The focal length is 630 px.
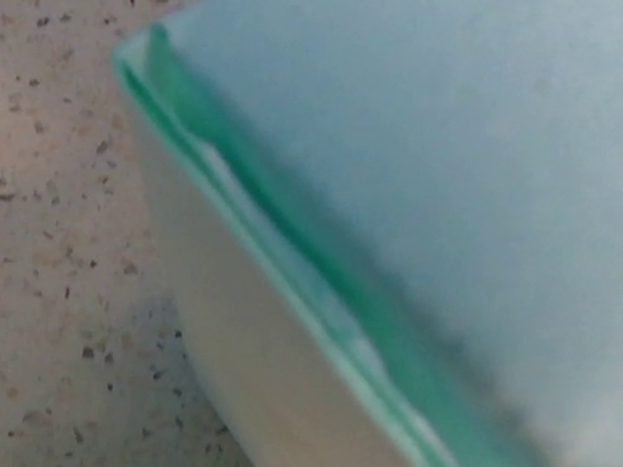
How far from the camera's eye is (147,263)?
0.448ft

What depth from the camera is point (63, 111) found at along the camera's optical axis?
0.14 m

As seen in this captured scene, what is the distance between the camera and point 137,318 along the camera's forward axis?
0.13 m

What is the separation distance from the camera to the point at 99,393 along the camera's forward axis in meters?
0.13

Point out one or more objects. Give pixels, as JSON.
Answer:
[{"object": "box", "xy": [501, 144]}]

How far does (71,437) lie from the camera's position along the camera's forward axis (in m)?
0.13

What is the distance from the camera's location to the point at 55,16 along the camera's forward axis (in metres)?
0.14

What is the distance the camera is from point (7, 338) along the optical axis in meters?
0.13

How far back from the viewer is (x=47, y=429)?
126 millimetres

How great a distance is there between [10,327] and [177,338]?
3.5cm

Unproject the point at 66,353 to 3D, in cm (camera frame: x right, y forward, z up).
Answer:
(-5.2, 12.9, -2.5)

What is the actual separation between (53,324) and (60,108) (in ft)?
0.15

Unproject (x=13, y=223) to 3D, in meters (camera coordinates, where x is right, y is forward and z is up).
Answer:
(-0.063, 0.131, 0.002)
